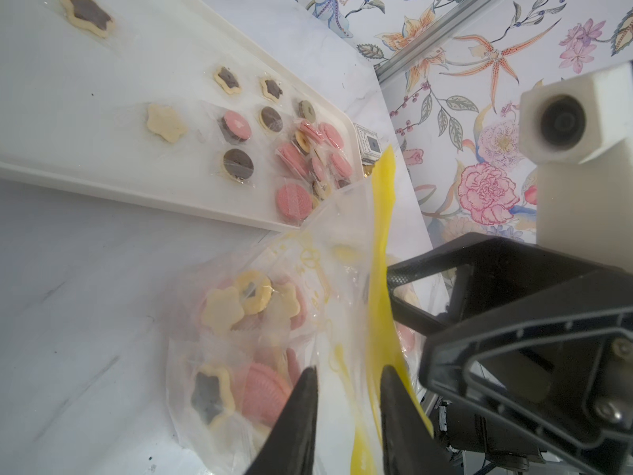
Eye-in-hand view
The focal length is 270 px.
### how far is the white tray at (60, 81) off the gripper line vertically in the hand cam
Use meters. Use a full sentence.
In the eye-in-hand camera, the up/down gap between the gripper's aim and the white tray is 0.092 m up.

### Work out how far left or right the white tray is from the claw. Use meters. Use a full sentence.
The horizontal offset in the image from the tool tip to the white tray is 0.200 m left.

